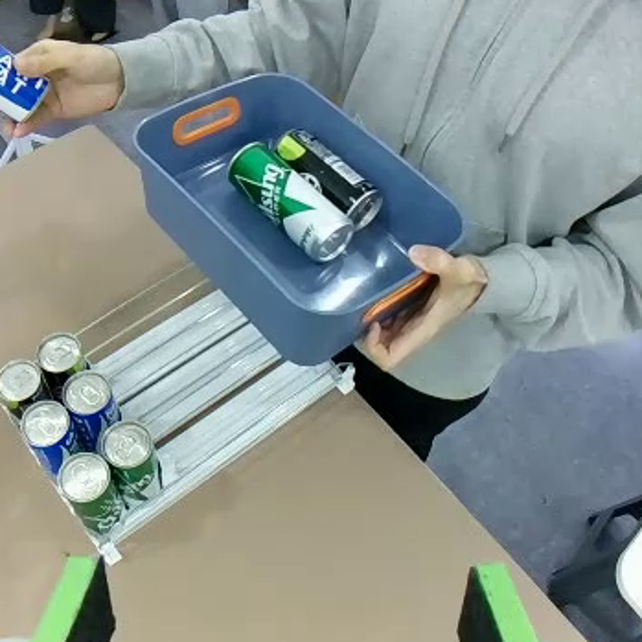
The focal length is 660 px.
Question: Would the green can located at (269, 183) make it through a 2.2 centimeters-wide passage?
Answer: no

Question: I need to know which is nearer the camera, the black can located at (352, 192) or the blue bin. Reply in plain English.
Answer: Between the black can located at (352, 192) and the blue bin, the lens is nearest to the blue bin.

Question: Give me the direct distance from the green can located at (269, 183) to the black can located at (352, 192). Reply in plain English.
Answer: The estimated distance from the black can located at (352, 192) to the green can located at (269, 183) is 7.8 centimeters.

